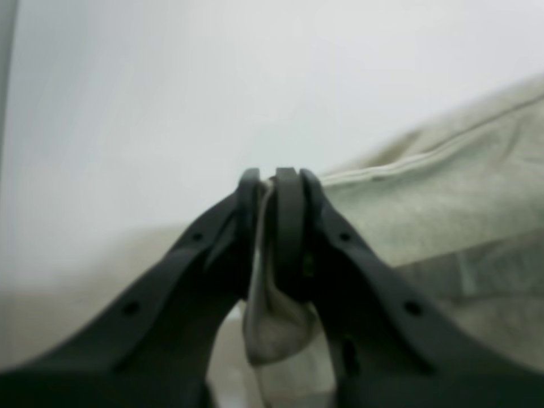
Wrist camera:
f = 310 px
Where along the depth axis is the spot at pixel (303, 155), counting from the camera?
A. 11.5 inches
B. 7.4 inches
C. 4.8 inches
B
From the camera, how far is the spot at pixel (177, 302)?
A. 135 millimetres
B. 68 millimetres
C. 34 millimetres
B
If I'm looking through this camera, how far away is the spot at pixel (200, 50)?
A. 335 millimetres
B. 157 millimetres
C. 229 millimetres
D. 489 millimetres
C
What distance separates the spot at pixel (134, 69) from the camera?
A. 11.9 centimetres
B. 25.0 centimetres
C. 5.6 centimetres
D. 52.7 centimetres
B
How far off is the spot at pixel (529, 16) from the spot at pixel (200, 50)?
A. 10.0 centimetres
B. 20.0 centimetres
B
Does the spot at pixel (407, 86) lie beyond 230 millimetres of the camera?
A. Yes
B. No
B
